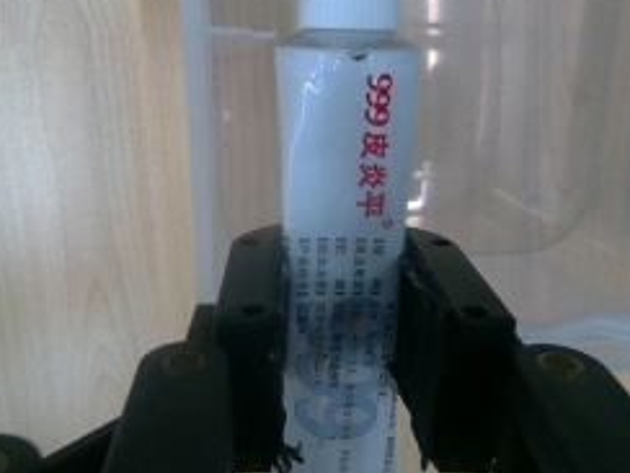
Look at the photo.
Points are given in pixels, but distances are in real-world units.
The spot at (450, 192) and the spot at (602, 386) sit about twenty centimetres from each other.
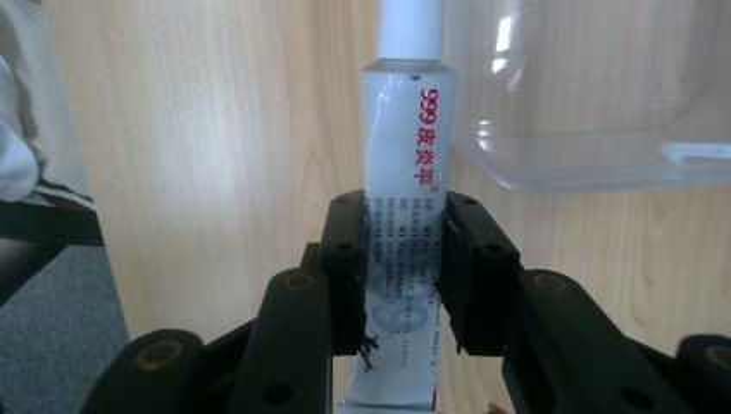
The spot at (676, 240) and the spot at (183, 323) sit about thirty-three centimetres from each other.
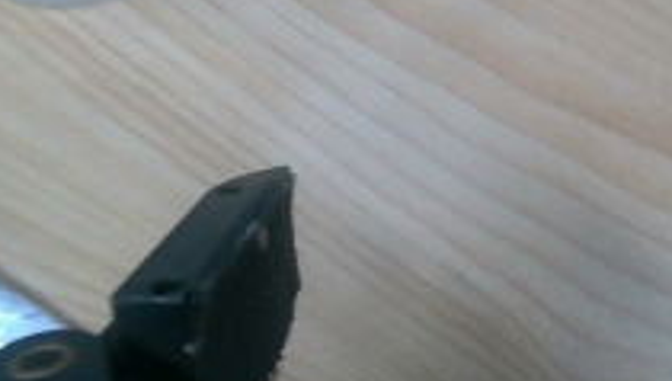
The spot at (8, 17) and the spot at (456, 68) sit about twelve centimetres from each other.
